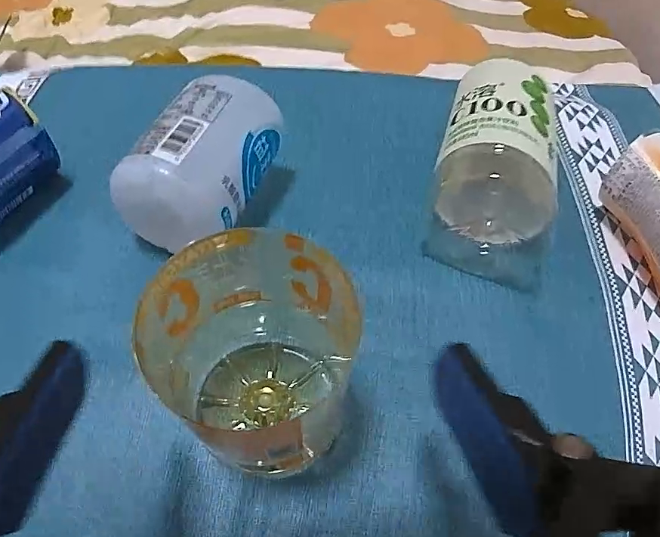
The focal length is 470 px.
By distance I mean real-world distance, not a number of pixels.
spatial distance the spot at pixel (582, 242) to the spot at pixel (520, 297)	6 centimeters
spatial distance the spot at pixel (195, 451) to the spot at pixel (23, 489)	11 centimeters
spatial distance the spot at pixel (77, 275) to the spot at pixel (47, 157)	7 centimeters
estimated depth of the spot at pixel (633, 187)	21 centimeters
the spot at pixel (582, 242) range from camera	24 centimeters
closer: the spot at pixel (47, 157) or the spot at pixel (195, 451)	The spot at pixel (195, 451)
